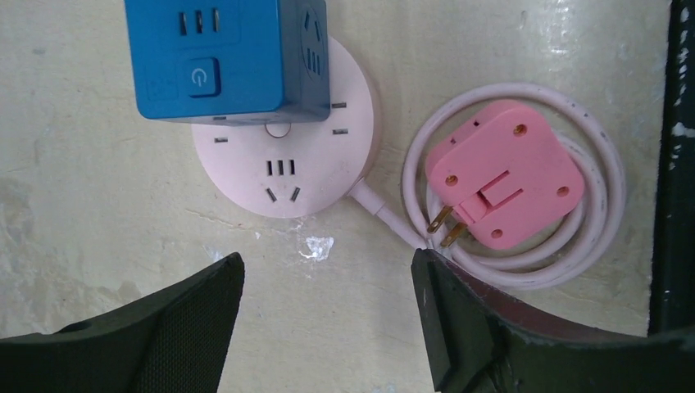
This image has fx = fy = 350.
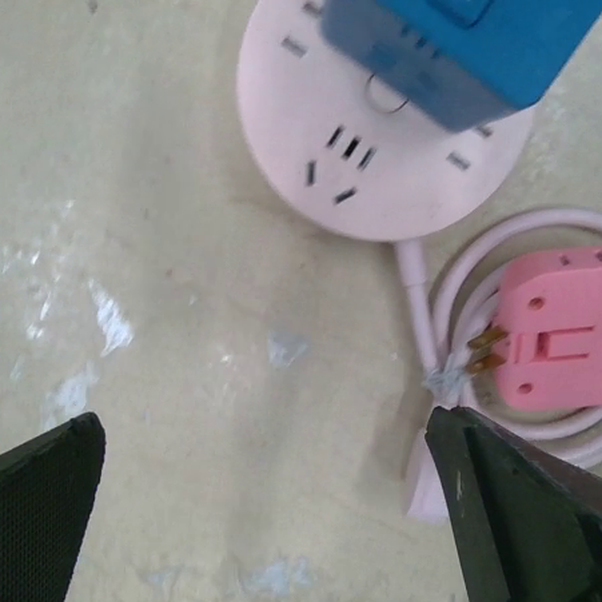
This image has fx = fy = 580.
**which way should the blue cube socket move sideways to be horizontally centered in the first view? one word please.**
right

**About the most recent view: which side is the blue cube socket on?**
right

